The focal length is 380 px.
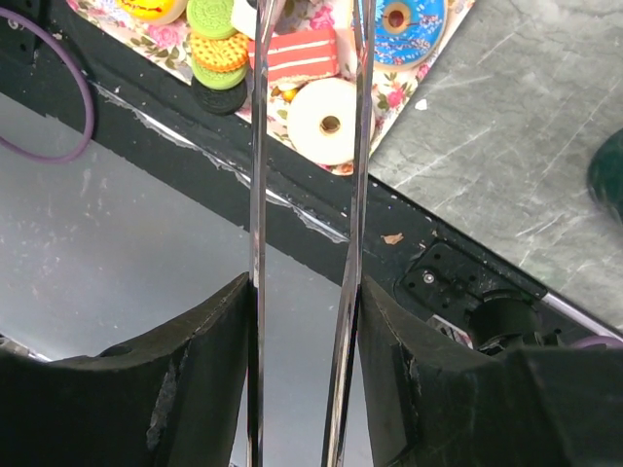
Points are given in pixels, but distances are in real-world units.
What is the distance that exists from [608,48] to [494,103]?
8.1 cm

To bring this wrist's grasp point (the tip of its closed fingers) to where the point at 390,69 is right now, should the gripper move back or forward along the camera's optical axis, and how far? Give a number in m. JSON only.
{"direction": "forward", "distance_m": 0.138}

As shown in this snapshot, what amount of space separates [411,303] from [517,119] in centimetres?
19.7

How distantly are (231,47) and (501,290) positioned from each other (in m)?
0.32

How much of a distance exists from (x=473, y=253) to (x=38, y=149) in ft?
1.52

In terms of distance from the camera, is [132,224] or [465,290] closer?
[465,290]

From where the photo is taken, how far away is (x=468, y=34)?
0.936 ft

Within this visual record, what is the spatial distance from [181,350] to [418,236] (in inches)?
12.36

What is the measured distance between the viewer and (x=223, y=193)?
382 mm

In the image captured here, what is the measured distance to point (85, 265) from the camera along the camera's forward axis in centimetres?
46.7

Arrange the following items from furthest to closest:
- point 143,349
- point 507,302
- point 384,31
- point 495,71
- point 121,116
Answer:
point 121,116 → point 507,302 → point 495,71 → point 384,31 → point 143,349

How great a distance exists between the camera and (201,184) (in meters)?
0.38

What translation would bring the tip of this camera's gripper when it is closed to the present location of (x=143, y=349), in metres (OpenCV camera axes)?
(-0.029, 0.005, -0.075)

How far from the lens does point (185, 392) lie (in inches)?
2.91

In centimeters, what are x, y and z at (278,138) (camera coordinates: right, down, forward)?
(-3.5, -8.1, 33.3)

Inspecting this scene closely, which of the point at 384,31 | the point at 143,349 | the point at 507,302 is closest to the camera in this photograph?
the point at 143,349

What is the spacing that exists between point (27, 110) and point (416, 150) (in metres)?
0.39

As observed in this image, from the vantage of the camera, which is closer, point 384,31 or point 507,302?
point 384,31

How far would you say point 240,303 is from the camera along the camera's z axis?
121 mm

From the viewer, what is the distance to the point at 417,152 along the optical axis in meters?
0.33

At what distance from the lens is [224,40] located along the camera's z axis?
11.70 inches

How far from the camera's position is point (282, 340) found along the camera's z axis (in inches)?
17.88

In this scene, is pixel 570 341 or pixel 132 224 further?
pixel 132 224

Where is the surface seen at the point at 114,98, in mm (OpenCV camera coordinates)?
(-195, -127, 361)

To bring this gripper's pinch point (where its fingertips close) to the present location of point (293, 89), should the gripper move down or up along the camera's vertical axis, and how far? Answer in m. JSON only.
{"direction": "up", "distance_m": 0.133}

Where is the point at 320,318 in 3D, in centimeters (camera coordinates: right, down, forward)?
(0.2, 9.7, 42.8)

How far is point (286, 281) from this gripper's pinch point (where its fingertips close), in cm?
26.9
